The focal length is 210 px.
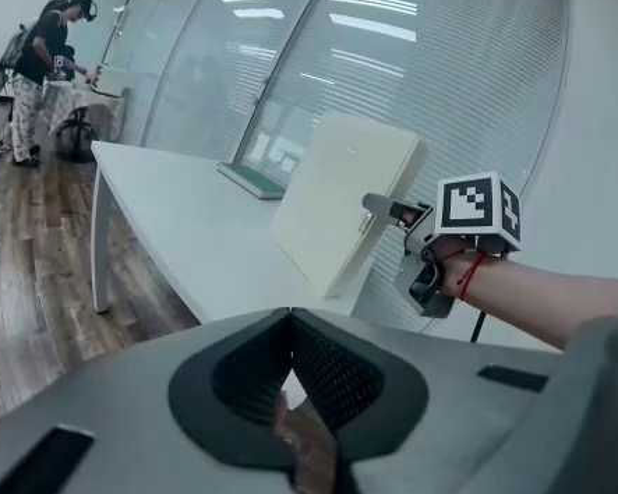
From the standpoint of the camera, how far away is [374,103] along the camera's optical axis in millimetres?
620

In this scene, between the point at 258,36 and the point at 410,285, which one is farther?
the point at 258,36

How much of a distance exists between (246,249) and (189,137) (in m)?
1.048

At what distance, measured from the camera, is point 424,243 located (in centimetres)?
23.9

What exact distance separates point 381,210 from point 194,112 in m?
1.240

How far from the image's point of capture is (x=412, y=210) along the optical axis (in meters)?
0.261

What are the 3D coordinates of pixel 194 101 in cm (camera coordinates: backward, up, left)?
(-93.3, 83.6, 66.9)

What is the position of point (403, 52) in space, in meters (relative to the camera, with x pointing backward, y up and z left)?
(-0.525, 0.671, -0.363)

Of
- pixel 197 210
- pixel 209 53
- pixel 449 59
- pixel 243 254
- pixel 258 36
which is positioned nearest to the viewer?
pixel 243 254

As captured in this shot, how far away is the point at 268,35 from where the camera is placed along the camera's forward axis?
67.8cm

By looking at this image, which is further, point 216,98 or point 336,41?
point 216,98

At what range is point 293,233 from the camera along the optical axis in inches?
17.50

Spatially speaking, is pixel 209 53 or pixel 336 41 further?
pixel 209 53

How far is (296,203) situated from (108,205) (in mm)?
616

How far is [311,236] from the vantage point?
41.1cm

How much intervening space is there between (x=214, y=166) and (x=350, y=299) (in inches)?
27.50

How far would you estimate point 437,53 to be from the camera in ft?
1.588

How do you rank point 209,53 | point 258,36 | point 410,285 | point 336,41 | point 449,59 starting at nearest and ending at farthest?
1. point 410,285
2. point 449,59
3. point 336,41
4. point 258,36
5. point 209,53

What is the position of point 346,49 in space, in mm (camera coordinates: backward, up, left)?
(-593, 750, -166)

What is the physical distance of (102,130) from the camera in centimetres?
141.0

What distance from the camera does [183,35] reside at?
0.868 m

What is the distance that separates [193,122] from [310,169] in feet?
3.362

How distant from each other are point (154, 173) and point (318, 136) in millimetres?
438
